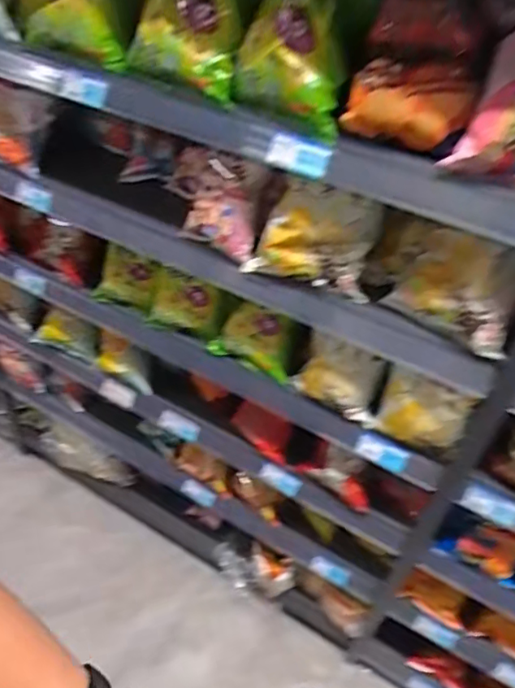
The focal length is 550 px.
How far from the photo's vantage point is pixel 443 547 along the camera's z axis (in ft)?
3.224

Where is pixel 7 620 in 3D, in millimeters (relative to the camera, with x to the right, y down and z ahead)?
(-190, 210, 415)

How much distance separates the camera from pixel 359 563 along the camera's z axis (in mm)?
1189

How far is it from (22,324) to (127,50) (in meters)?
0.864

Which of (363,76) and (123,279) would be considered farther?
(123,279)

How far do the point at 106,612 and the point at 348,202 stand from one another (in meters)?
1.271

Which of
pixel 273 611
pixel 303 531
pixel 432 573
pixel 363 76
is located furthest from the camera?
pixel 273 611

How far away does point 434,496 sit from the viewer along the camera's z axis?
91.0cm

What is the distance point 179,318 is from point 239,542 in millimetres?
709

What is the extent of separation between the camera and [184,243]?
92.7 cm

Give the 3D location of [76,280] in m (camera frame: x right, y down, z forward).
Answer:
(-0.389, -0.136, 1.176)

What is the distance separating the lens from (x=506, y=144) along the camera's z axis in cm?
56.9

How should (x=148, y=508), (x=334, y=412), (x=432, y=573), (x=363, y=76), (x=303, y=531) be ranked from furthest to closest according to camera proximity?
(x=148, y=508), (x=303, y=531), (x=432, y=573), (x=334, y=412), (x=363, y=76)

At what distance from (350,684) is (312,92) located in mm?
1388

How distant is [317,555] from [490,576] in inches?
14.74

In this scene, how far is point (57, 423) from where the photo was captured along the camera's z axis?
1.568 meters

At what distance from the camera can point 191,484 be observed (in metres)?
1.324

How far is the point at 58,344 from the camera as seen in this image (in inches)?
52.69

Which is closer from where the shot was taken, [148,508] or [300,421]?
[300,421]

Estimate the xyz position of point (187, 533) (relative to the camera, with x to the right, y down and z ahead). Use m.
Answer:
(-0.203, 0.548, 1.579)

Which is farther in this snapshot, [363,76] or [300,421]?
[300,421]

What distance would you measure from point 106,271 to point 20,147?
27.8 centimetres

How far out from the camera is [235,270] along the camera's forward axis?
872mm
